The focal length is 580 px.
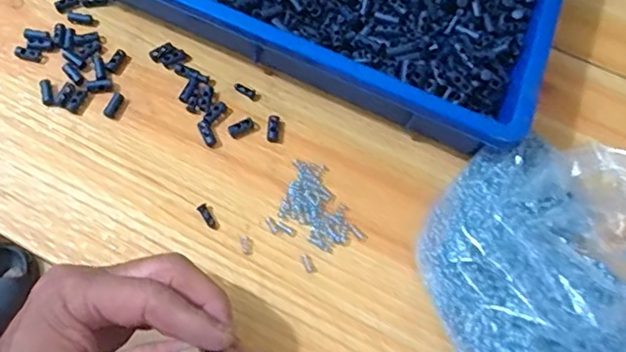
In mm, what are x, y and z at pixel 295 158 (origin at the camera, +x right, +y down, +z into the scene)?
(-14, -14, 405)

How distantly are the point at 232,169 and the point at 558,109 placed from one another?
257 millimetres

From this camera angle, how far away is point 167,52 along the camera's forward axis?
0.418 meters

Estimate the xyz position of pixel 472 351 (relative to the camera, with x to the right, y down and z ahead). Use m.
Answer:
(0.086, 0.095, 0.350)

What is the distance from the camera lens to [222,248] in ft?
1.236

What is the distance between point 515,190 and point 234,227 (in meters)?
0.179

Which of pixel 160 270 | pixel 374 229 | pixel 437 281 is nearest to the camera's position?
pixel 160 270

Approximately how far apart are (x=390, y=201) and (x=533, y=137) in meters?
0.111

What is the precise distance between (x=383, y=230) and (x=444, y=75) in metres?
0.112

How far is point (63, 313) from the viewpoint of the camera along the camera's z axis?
276mm

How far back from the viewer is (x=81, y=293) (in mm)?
281

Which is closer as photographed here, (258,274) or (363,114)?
(258,274)

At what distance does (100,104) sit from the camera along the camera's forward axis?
1.304ft

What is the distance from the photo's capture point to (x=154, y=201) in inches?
15.31

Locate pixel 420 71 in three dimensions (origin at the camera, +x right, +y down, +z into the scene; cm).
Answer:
(7.1, -7.2, 39.1)

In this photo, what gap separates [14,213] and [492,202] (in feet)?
1.016

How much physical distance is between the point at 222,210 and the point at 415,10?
0.649 ft

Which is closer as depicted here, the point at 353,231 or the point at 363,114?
the point at 353,231

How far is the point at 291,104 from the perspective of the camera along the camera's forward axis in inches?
16.68

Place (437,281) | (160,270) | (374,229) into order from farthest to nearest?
(374,229), (437,281), (160,270)

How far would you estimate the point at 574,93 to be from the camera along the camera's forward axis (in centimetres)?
47.0

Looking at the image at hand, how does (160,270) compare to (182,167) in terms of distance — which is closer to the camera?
(160,270)

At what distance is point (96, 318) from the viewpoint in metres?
0.283
